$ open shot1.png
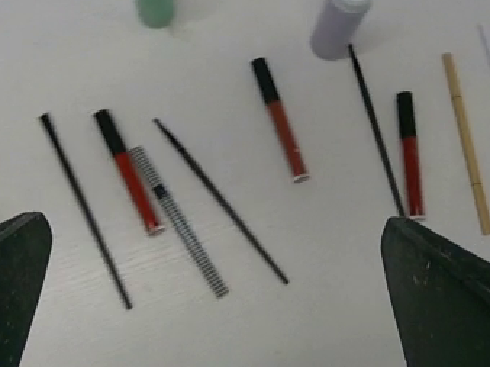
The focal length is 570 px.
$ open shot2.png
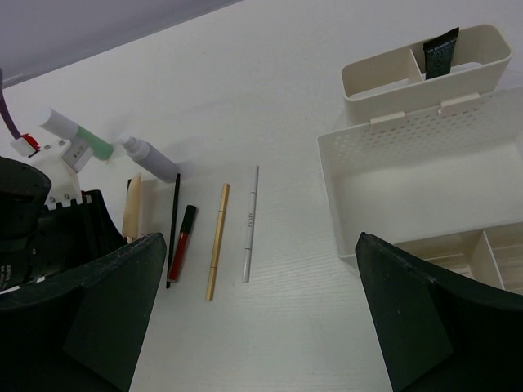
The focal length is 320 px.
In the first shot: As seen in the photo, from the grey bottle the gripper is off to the left.
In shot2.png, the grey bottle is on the left.
